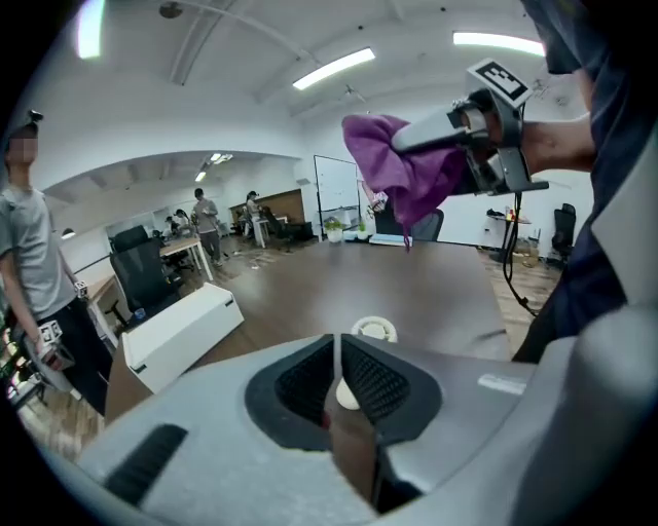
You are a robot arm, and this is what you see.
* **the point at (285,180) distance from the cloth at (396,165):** 4.6m
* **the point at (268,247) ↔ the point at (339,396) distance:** 4.1m
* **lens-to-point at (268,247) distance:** 3.9m
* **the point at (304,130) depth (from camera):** 3.2m
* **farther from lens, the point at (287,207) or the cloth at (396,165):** the point at (287,207)
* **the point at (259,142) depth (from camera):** 2.5m
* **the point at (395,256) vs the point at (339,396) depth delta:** 0.4m
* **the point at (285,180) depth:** 3.9m
